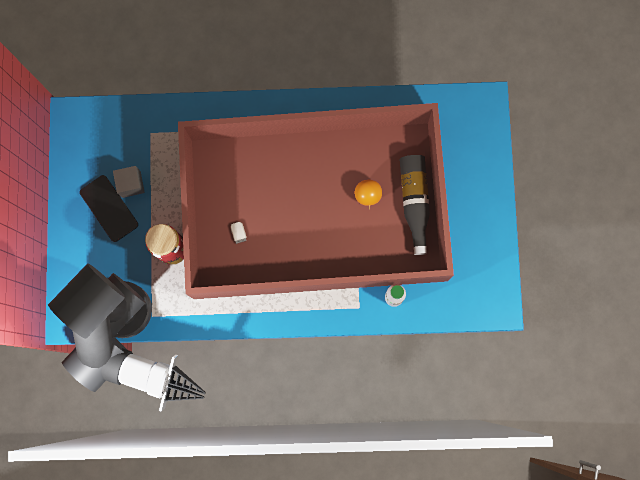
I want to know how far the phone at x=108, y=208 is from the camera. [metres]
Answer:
2.17 meters
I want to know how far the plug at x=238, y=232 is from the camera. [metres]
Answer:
2.15 meters
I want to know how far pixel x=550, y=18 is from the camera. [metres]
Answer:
3.18 meters
